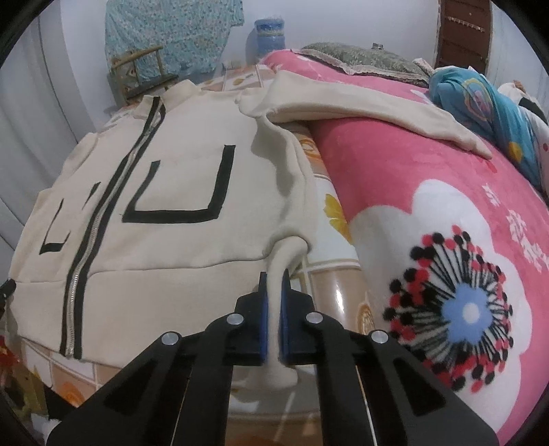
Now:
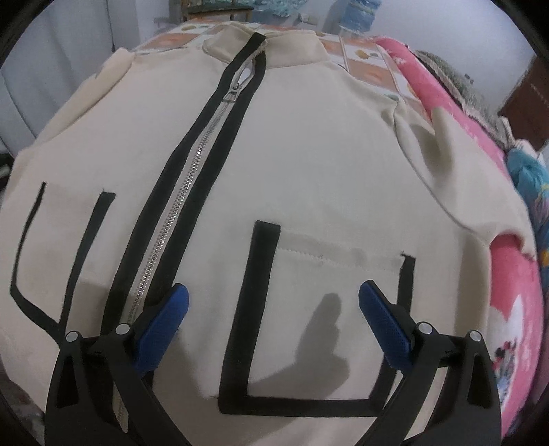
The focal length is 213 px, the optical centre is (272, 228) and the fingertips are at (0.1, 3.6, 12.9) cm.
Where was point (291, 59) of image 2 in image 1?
[176, 102]
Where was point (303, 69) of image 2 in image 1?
[184, 103]
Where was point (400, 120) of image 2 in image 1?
[244, 97]
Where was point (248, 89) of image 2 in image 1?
[157, 126]
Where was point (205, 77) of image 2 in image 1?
[136, 130]
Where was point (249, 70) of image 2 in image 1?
[159, 118]
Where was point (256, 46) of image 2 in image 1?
[157, 104]
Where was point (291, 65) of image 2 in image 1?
[178, 104]
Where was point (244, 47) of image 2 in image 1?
[151, 107]
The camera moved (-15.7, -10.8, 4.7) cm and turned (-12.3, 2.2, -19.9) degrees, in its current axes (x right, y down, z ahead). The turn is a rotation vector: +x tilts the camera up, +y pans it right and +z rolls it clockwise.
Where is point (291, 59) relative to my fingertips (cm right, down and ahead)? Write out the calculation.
In image 1: (176, 102)
Lens distortion: too large to triangulate
Depth by eye ≈ 20.3 cm
Right of the camera ≈ 2.3 cm
Down from the camera ≈ -21.2 cm
From the fingertips = (right, down, depth) - fingertips = (2.3, -21.2, 20.3) - (0.1, 3.6, 12.9) = (2.2, -24.8, 7.4) cm
Between the fingers? no
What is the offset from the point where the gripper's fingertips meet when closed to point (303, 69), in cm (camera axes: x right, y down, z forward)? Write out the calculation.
In image 1: (184, 103)
Lens distortion: too large to triangulate
Depth by eye ≈ 20.8 cm
Right of the camera ≈ 3.8 cm
Down from the camera ≈ -19.8 cm
From the fingertips = (right, down, depth) - fingertips = (3.8, -19.8, 20.8) - (0.1, 3.6, 12.9) = (3.7, -23.4, 7.9) cm
Between the fingers? no
